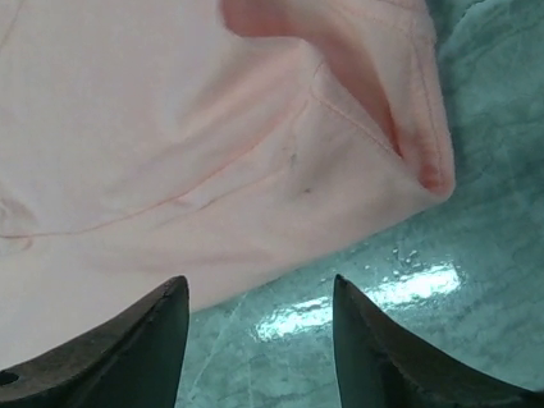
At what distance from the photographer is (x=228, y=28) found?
0.650 feet

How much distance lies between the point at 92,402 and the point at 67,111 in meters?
0.211

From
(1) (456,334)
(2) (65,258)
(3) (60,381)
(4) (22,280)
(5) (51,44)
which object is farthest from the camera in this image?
(4) (22,280)

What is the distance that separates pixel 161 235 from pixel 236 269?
0.043 meters

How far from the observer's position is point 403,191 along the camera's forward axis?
0.167 meters

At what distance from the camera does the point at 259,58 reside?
0.187m

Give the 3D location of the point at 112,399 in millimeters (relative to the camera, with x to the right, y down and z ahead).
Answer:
(-26, 32, 82)

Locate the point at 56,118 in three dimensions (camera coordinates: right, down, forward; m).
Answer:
(-0.110, -0.044, 0.260)

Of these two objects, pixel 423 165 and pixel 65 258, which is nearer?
pixel 423 165

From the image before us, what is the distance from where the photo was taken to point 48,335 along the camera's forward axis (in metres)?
0.311

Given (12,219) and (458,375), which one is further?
(12,219)

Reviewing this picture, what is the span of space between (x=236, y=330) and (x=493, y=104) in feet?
0.489

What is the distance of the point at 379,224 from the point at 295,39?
7.1cm

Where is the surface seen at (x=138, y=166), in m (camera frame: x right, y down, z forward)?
(-0.063, -0.018, 0.242)

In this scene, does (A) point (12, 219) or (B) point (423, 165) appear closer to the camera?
(B) point (423, 165)

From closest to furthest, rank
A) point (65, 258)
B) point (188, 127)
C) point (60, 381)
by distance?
point (60, 381)
point (188, 127)
point (65, 258)

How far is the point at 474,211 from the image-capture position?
17.6cm

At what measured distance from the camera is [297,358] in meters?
0.227

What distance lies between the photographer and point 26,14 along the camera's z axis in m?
0.253

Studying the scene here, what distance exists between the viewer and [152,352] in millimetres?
107

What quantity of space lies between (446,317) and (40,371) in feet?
0.499

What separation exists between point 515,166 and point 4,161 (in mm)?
264

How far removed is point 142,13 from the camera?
0.722ft
